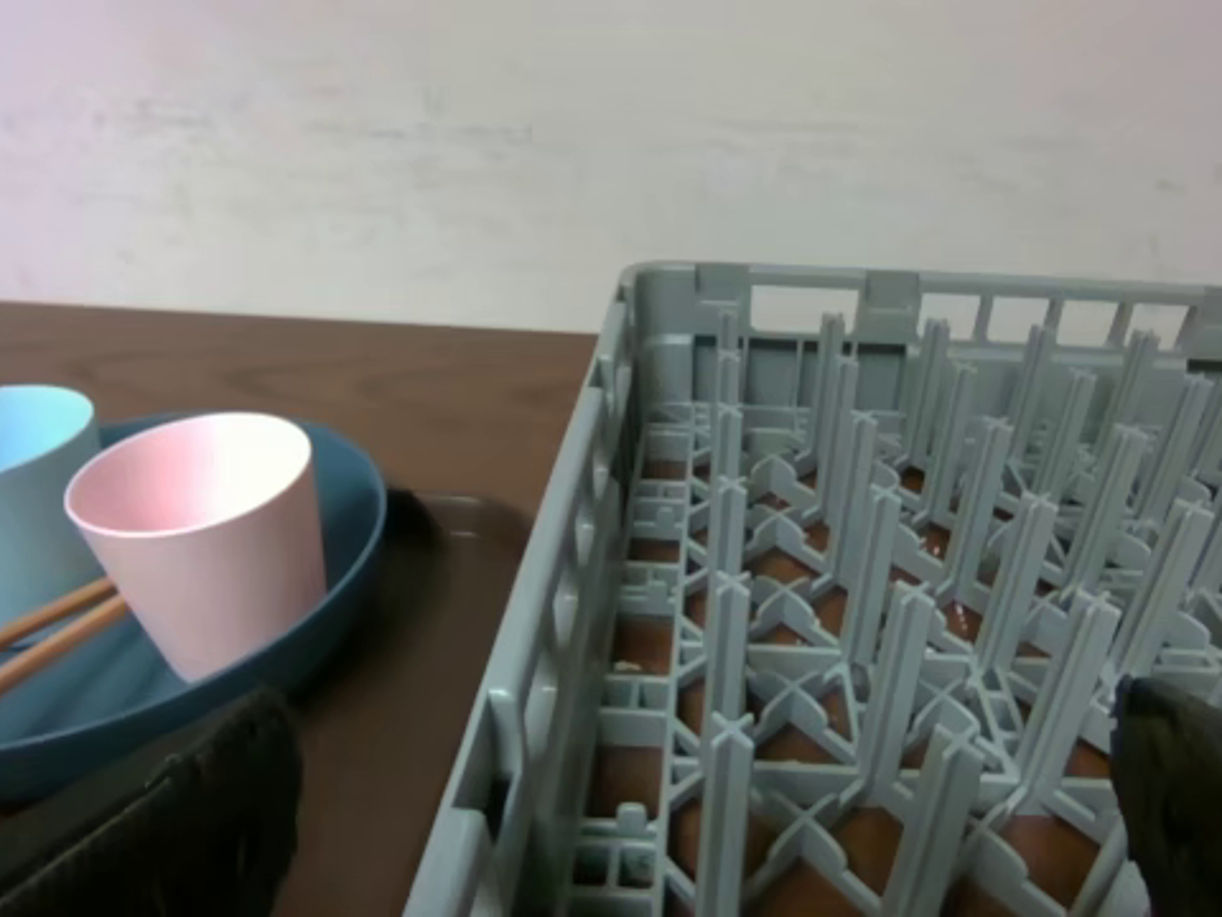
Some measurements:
**Question:** Any idea how wide the pink cup seen at x=194, y=497 is?
**Answer:** 0.072 meters

**Question:** Which is closer to where the photo was taken from, the pink cup seen at x=194, y=497 or the blue plate seen at x=19, y=755?
**Answer:** the blue plate

